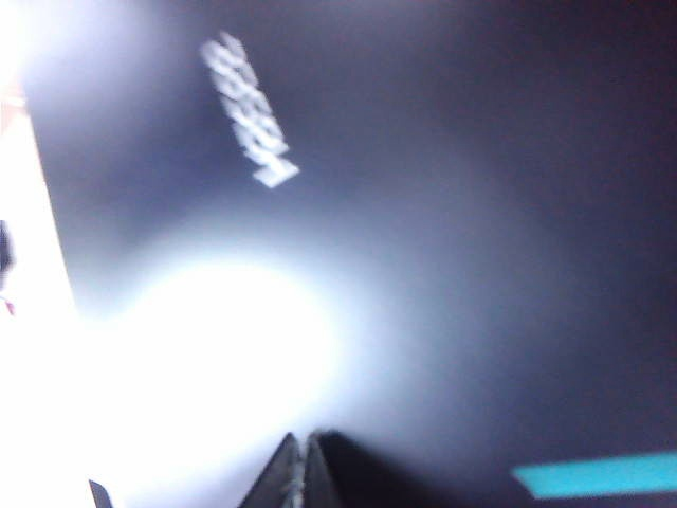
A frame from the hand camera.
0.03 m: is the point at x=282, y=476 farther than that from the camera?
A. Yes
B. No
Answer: A
